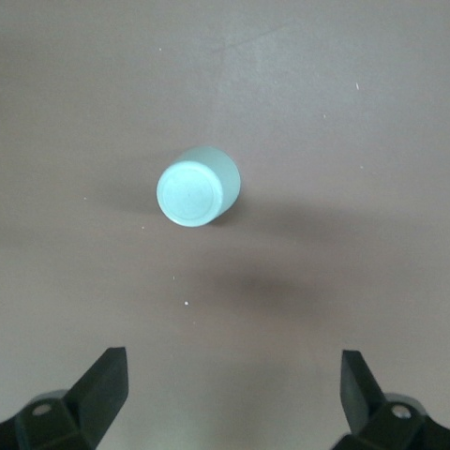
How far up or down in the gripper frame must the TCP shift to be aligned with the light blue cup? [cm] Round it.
up by 8 cm
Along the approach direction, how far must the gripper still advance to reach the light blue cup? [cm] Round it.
around 15 cm
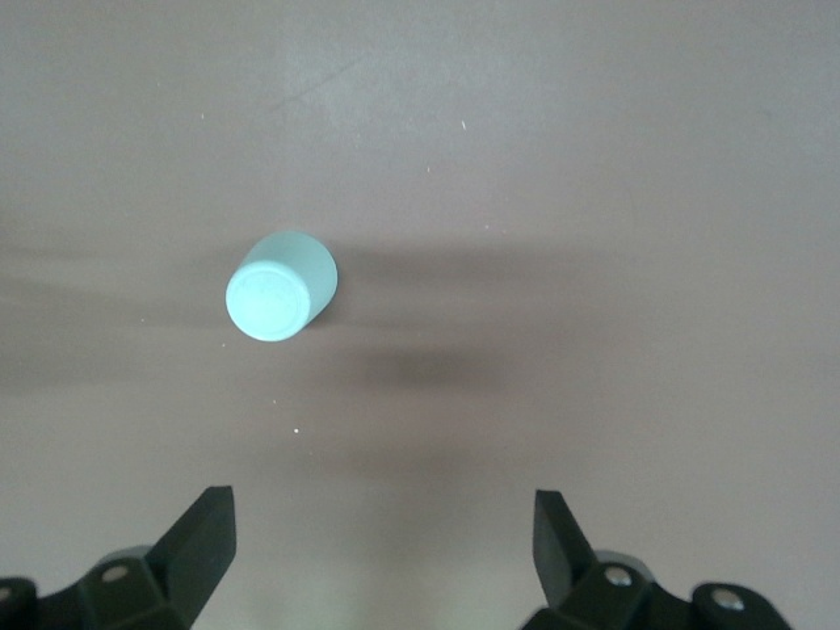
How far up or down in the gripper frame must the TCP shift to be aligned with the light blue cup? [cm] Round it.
up by 6 cm
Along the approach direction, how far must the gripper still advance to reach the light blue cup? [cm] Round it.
around 18 cm
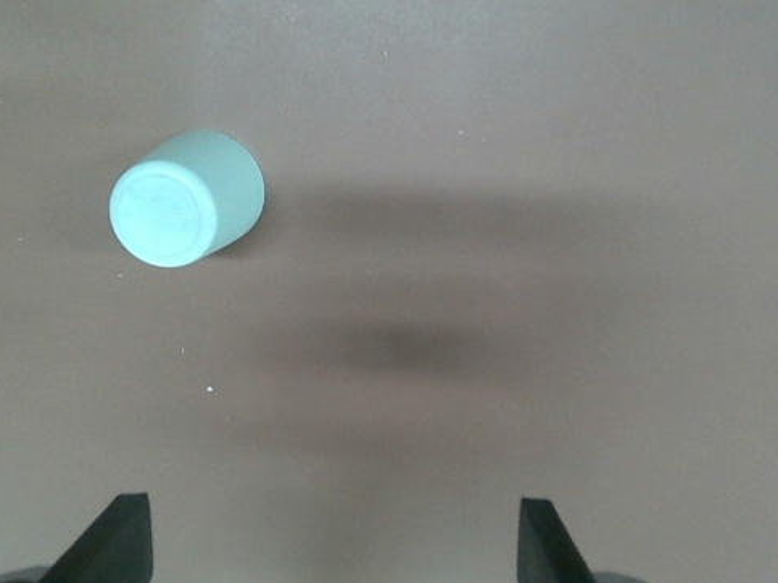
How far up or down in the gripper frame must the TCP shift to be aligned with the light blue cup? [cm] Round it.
up by 8 cm
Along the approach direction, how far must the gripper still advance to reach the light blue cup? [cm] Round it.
around 16 cm
